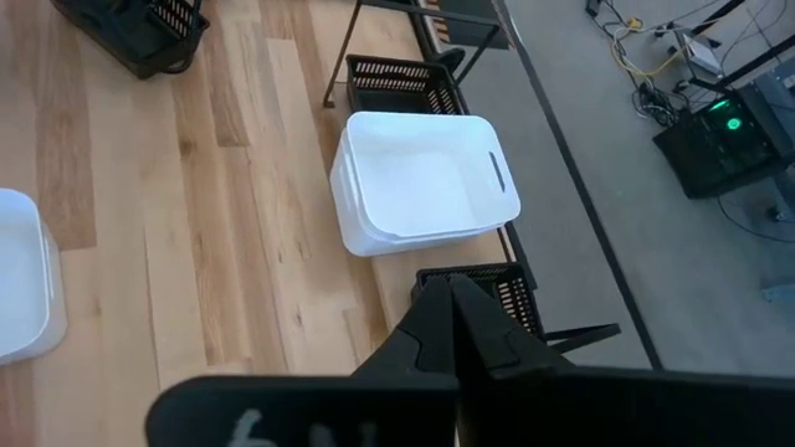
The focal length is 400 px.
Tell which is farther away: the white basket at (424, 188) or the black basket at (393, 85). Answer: The black basket
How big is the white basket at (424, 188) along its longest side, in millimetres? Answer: 215 millimetres
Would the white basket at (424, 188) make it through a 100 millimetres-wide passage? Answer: No
